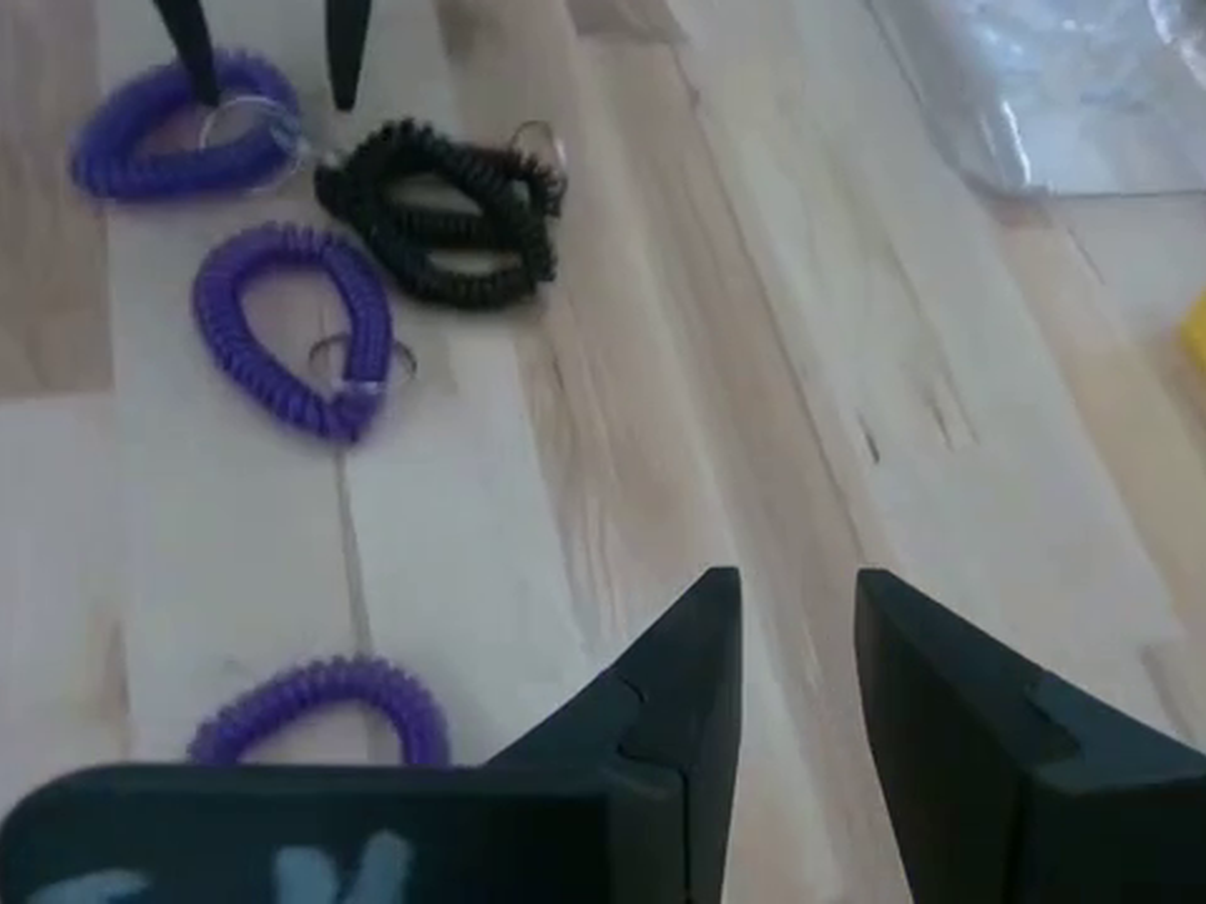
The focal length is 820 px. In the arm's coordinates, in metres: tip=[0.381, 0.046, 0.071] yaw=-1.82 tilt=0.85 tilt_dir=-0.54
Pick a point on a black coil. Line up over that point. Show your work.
Black coil: at (503, 179)
Going straight down, the gripper lands at: (651, 694)
Error right in the image ≈ -0.048 m
Error up in the image ≈ 0.127 m
Image right, in the arm's axes = (cos(yaw), sin(yaw)) = (cos(-1.82), sin(-1.82)) = (-0.247, -0.969)
Image up, in the arm's axes = (-sin(yaw), cos(yaw)) = (0.969, -0.247)
Move = error right * image right + error up * image up = -0.048 * (-0.247, -0.969) + 0.127 * (0.969, -0.247) = (0.135, 0.015) m
Goal = tip + move = (0.381, 0.046) + (0.135, 0.015) = (0.516, 0.061) m
Distance to move = sqrt(0.135^2 + 0.015^2) = 0.136 m
Lined up already (within 0.02 m)? 0.136 >= 0.02, so no
